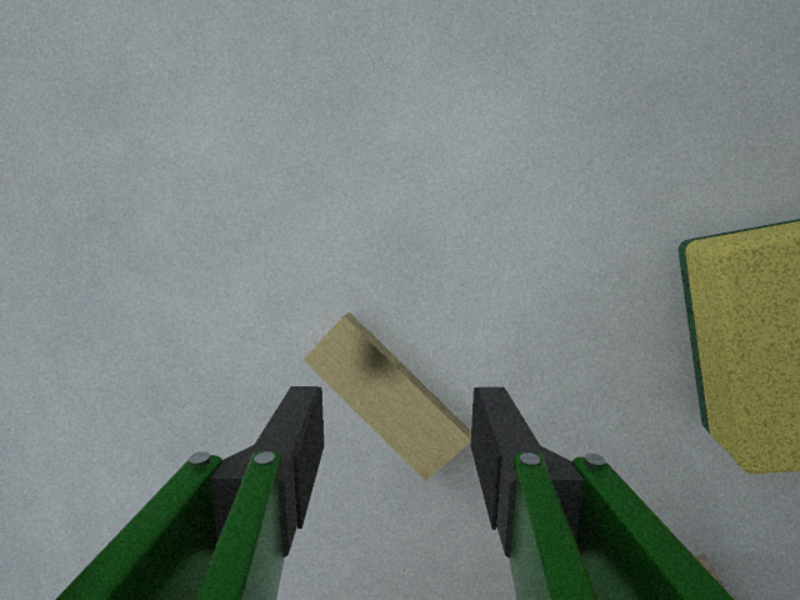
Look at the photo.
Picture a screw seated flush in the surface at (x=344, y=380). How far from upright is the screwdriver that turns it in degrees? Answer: About 0°.
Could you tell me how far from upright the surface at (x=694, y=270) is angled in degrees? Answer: About 1°.
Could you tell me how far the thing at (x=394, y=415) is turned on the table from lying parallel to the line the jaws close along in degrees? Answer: About 42°.
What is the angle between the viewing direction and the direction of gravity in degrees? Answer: About 16°.
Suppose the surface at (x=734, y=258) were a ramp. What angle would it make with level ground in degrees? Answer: About 2°.
